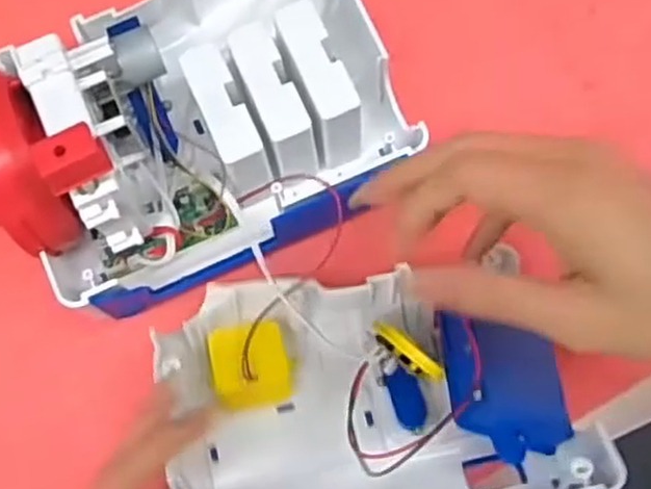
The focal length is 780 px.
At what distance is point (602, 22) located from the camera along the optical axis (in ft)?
1.409

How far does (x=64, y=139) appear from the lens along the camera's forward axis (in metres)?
0.300

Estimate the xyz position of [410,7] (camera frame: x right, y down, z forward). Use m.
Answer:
(0.043, -0.119, 0.421)

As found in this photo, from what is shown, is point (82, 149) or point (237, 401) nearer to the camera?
point (82, 149)

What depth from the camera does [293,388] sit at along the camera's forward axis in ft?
1.230

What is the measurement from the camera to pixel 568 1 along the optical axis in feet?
1.408

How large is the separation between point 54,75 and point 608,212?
0.233 metres

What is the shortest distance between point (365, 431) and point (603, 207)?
0.500 ft

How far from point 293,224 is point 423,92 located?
0.348 feet

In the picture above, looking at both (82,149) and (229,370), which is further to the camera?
(229,370)

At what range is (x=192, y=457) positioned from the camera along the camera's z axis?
1.163 ft

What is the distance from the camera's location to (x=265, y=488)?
35.6cm

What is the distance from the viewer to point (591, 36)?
42.8cm

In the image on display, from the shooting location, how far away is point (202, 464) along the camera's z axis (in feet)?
1.163

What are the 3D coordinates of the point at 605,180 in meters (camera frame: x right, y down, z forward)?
(0.099, -0.021, 0.287)

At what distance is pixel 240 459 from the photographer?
0.359 metres

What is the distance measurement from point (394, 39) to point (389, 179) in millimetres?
122

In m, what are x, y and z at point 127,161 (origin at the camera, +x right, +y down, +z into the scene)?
(-0.097, -0.039, 0.385)

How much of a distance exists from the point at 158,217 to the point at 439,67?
0.164m

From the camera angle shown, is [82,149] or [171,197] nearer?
[82,149]

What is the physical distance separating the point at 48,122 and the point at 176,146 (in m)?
0.070
